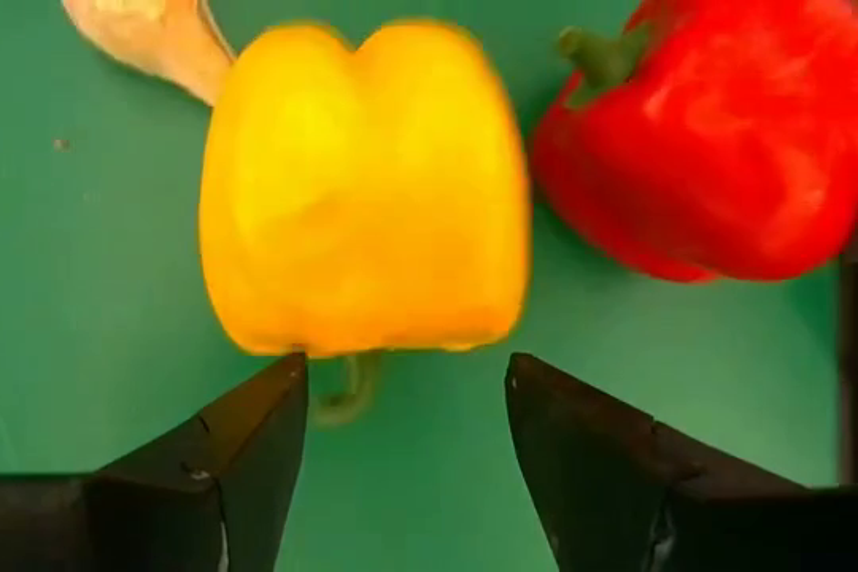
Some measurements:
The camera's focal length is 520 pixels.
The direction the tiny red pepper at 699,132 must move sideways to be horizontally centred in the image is left.
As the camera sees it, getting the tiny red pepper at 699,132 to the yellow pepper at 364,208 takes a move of 8.1 centimetres left, 2.2 centimetres down and 2.4 centimetres back.
